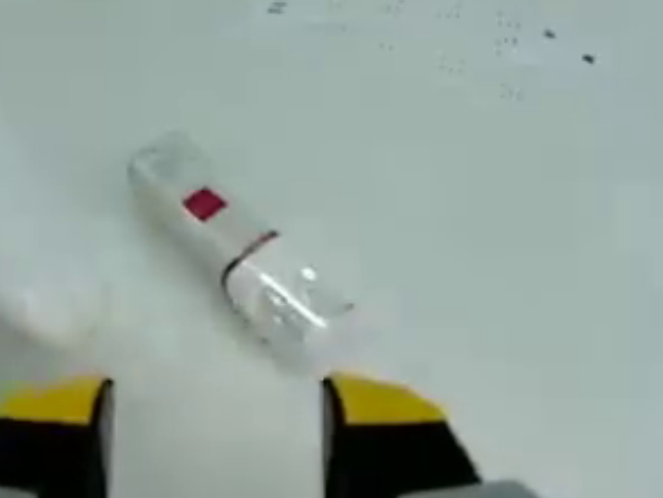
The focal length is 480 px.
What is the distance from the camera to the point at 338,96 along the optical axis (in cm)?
26.1

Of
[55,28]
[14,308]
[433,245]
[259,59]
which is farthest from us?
[55,28]

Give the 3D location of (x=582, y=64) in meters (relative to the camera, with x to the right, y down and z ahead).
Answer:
(0.178, -0.111, 0.273)

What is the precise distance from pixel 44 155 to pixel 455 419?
263 mm

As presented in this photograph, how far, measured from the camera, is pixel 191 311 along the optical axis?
0.621 feet

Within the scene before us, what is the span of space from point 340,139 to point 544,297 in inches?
5.07

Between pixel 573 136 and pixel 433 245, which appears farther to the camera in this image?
pixel 573 136

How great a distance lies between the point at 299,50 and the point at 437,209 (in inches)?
5.86

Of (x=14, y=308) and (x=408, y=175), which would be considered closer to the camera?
(x=14, y=308)

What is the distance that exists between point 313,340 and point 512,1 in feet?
1.010

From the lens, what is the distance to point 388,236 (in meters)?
0.207

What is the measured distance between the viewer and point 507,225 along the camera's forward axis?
20.8 cm

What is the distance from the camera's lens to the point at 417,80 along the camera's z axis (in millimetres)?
266

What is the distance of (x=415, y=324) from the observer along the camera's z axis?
0.185 metres

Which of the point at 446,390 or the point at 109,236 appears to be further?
the point at 109,236

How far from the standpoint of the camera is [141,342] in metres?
0.181

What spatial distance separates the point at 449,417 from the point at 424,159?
12.5 cm

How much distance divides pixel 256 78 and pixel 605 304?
0.758ft

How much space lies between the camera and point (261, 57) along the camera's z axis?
28.7 centimetres

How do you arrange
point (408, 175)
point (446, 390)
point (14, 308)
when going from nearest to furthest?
point (14, 308) < point (446, 390) < point (408, 175)

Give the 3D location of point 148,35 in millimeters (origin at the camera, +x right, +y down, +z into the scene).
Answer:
(-136, -164, 317)

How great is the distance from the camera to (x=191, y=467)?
0.153 metres

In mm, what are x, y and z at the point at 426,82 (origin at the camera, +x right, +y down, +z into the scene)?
(59, -94, 265)
